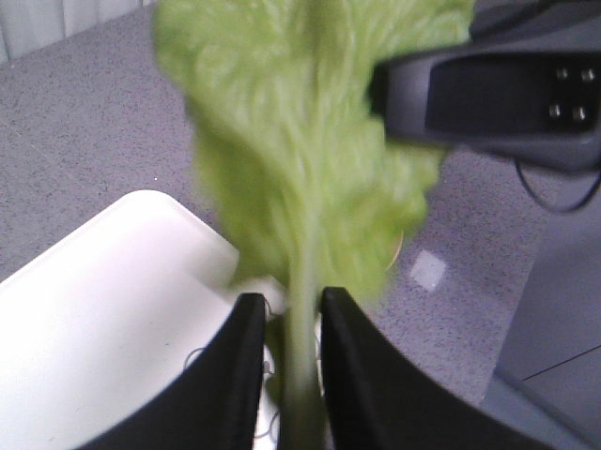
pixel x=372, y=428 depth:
6.2 cm
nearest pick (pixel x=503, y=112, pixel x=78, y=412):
Pixel x=503, y=112
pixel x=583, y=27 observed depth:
13.9 cm
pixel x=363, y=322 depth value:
9.7 cm
